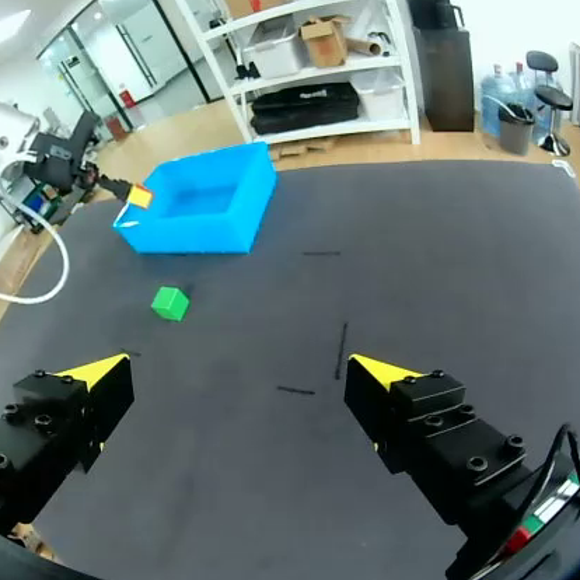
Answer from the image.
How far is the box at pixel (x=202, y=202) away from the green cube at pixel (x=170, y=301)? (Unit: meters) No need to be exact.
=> Roughly 0.23 meters in a straight line.
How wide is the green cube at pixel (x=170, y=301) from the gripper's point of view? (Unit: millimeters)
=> roughly 42 millimeters
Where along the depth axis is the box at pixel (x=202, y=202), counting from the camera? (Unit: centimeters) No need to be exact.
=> About 52 centimeters.
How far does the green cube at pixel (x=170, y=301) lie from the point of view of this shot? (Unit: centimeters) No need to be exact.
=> Maybe 35 centimeters.
